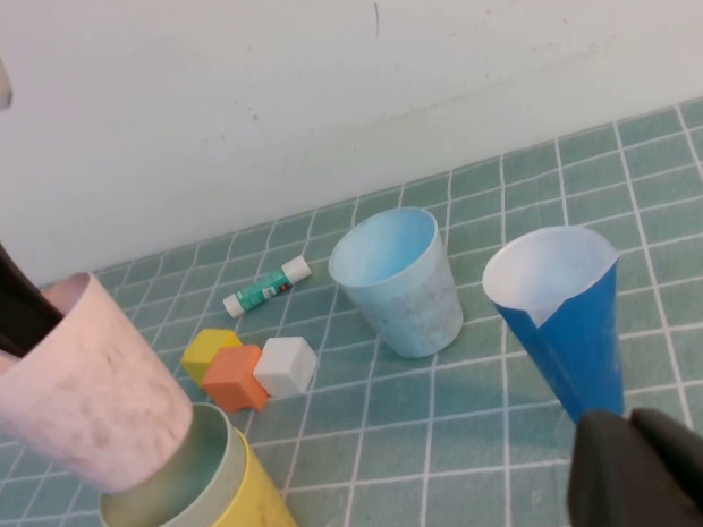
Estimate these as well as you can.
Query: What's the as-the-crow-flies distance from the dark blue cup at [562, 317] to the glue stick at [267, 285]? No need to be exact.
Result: 0.37 m
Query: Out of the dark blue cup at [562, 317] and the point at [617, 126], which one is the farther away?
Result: The point at [617, 126], I'd say.
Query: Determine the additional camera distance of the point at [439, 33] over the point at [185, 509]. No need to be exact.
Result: Depth difference is 0.25 m.
